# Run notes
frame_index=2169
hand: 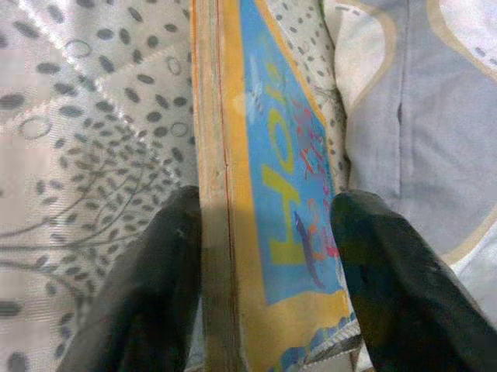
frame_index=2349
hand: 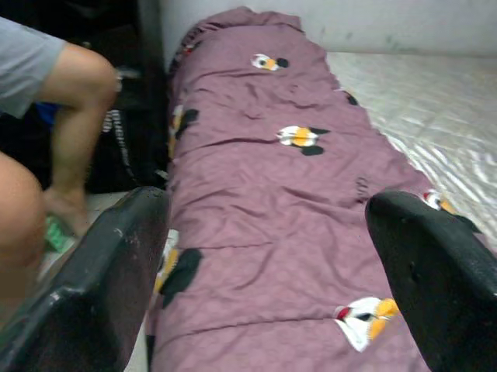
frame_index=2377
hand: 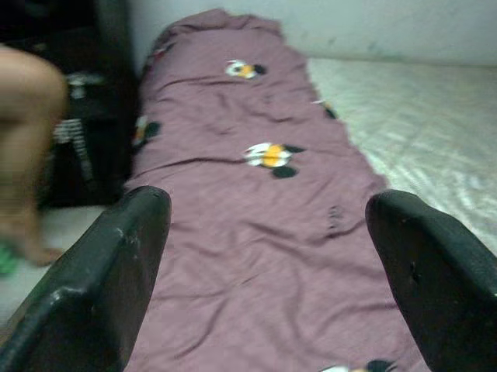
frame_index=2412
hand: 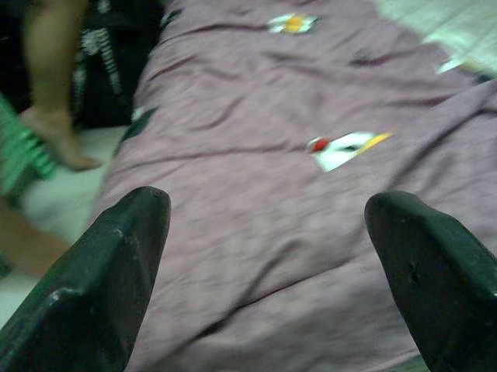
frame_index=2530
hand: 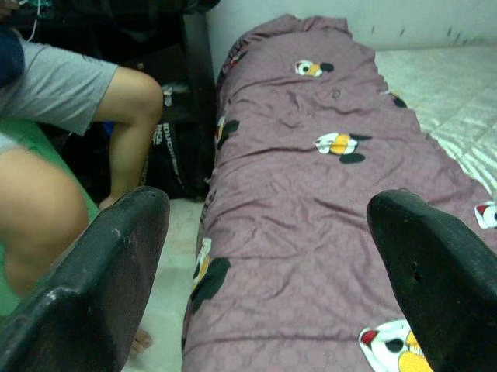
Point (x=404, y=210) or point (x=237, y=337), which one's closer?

point (x=404, y=210)

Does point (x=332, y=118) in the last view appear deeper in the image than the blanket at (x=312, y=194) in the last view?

yes

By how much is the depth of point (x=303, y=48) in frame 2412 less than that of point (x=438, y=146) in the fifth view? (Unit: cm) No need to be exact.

24

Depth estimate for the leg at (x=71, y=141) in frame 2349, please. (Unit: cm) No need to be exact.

79

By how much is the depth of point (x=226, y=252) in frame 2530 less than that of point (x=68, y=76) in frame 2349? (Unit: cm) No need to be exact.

18

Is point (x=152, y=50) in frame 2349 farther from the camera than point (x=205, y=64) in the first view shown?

yes

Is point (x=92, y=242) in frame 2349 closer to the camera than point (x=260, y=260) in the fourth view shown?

yes

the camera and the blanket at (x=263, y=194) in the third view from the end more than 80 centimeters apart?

no

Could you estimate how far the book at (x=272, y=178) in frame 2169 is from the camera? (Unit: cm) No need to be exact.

13

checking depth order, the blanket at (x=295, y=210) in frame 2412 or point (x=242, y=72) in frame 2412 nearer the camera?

blanket at (x=295, y=210) in frame 2412

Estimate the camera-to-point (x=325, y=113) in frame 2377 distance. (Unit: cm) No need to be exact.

81

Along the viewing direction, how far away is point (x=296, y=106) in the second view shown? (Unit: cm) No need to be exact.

86

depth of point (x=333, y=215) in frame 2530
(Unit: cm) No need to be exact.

54

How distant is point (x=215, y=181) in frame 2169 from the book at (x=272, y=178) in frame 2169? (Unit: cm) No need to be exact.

4

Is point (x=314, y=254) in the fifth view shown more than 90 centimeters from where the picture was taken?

no

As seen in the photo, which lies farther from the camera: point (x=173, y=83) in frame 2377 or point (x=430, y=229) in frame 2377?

point (x=173, y=83) in frame 2377

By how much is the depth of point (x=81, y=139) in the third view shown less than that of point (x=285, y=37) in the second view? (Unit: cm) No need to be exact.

27

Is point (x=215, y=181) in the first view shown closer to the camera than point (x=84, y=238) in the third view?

no

